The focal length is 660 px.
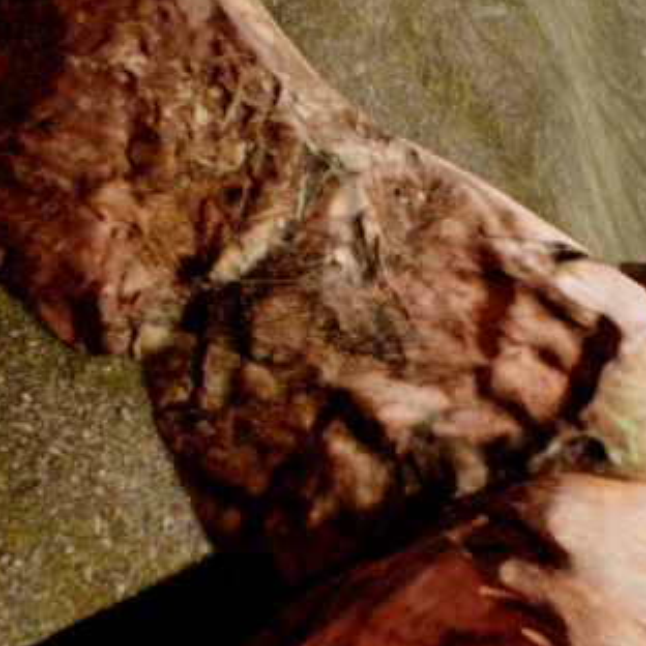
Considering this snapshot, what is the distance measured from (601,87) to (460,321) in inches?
638

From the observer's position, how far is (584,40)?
65.5 feet

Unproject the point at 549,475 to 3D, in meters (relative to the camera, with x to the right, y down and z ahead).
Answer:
(1.97, 1.31, 5.58)

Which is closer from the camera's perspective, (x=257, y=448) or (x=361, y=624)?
(x=361, y=624)

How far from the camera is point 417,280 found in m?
6.51

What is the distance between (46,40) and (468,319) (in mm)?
4680

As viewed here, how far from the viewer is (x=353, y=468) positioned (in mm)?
5473

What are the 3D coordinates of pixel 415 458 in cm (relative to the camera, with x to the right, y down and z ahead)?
(79, 112, 552)

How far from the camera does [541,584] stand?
13.2 feet

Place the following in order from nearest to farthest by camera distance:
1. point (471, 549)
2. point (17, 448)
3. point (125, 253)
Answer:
point (471, 549) < point (17, 448) < point (125, 253)

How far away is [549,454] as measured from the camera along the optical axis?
5703 millimetres

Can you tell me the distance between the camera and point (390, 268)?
259 inches

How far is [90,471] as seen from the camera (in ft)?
17.4

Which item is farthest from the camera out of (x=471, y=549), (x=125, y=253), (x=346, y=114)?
(x=346, y=114)

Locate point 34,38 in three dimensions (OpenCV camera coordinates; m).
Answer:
(-2.60, -2.62, 6.32)

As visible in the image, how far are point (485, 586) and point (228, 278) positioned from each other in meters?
3.60

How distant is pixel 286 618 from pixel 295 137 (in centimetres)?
425

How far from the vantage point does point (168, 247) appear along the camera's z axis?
6121mm

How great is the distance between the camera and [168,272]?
20.0 feet

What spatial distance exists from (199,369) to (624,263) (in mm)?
9515

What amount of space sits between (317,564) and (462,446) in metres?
1.50

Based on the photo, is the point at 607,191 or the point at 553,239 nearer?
the point at 553,239

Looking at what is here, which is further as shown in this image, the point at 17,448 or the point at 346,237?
the point at 346,237
